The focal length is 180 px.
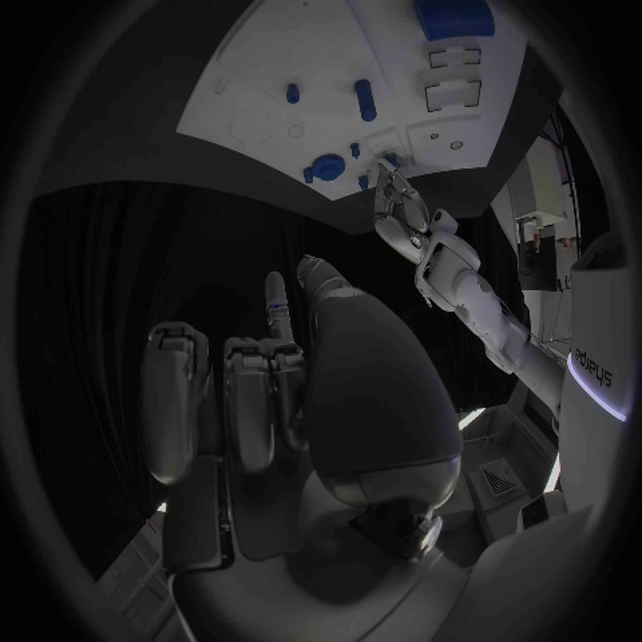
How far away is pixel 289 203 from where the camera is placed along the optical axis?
460 millimetres

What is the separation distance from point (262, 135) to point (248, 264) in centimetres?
64.6

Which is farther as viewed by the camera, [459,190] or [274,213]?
[274,213]

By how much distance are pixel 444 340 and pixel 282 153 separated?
1225 millimetres

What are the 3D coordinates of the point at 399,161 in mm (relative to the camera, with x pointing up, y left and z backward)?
(237, -153, -262)

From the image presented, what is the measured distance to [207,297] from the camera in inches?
28.47

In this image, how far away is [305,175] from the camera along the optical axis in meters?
0.298

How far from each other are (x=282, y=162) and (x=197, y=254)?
1.993 feet

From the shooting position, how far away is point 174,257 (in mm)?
610

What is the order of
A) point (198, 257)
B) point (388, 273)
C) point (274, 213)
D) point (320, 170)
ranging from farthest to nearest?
1. point (388, 273)
2. point (274, 213)
3. point (198, 257)
4. point (320, 170)

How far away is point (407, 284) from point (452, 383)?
0.665 m

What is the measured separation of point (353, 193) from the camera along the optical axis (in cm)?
41.7

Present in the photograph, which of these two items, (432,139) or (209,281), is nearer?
(432,139)

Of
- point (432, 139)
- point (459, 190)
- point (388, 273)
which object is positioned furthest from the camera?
point (388, 273)

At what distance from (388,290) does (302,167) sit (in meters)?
0.878

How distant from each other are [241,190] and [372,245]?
0.864m

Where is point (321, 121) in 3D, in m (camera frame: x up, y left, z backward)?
(0.216, -0.006, -0.185)

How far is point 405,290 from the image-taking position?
3.356 ft

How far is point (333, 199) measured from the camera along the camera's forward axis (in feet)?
1.499

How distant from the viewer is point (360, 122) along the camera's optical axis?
0.619ft

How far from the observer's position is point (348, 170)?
1.034 feet

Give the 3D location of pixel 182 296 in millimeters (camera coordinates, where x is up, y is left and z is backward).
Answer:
(86, 592, -659)
